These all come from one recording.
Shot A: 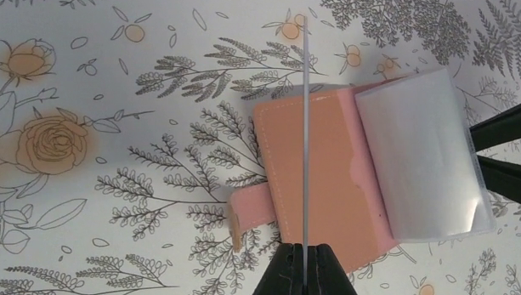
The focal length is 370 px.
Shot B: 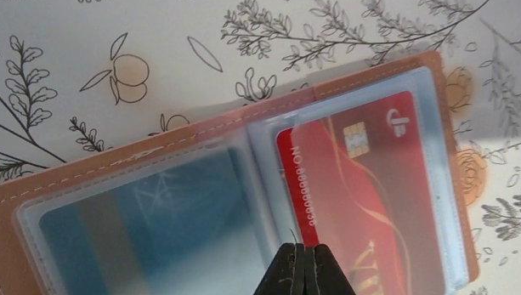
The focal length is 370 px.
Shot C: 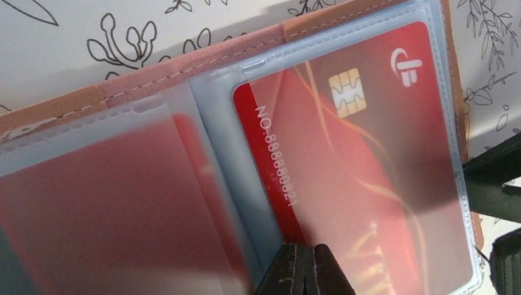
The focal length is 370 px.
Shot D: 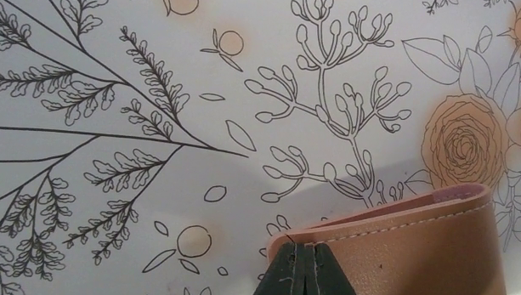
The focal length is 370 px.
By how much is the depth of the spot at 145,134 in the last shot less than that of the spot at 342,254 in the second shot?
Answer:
0.028 meters.
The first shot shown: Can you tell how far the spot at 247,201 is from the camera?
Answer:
0.197 meters.
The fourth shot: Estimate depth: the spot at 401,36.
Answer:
0.115 meters.
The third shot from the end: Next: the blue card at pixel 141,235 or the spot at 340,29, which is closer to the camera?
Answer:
The blue card at pixel 141,235.
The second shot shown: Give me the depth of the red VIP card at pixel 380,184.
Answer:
0.128 meters.
